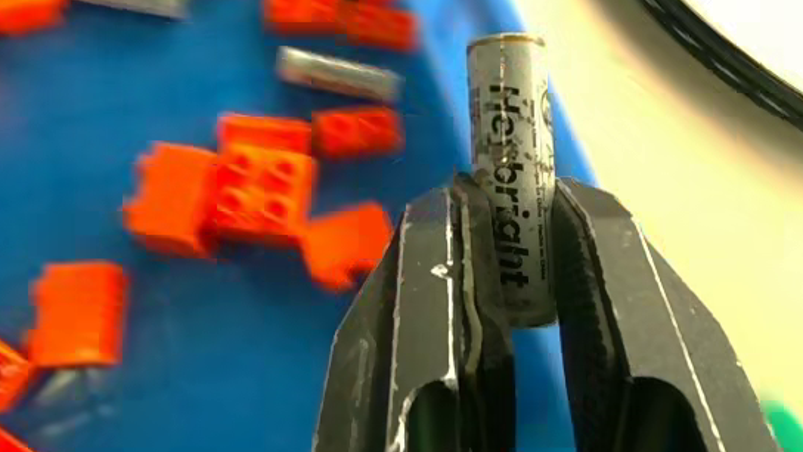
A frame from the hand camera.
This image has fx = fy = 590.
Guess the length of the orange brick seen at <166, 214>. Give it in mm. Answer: 35
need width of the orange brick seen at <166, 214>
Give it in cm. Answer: 2.2
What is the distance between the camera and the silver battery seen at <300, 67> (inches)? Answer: 8.8
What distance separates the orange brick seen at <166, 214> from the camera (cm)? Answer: 18.1
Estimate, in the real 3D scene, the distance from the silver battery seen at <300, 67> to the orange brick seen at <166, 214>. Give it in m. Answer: 0.074
